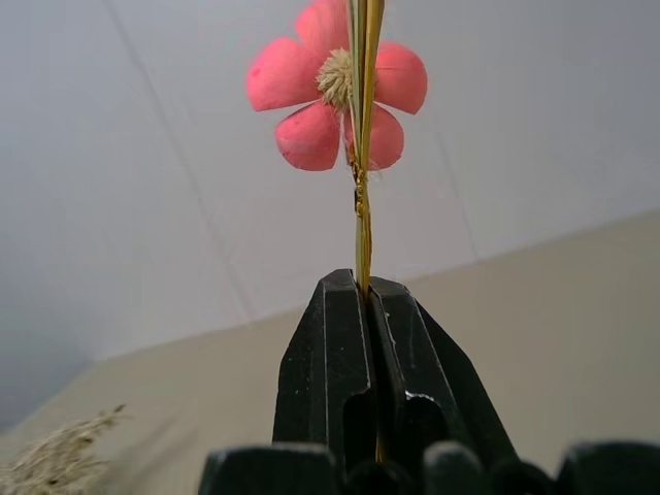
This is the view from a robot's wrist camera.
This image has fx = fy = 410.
Comparing how far the spot at (448, 194) and the spot at (338, 336) are from the camera, the nearer is the spot at (338, 336).
The estimated depth of the spot at (347, 334) from the camera is 6.8cm.
From the lens, the spot at (29, 266) is about 84.3cm away.
Given the spot at (183, 440) and the spot at (397, 290), the farther one from the lens is the spot at (183, 440).
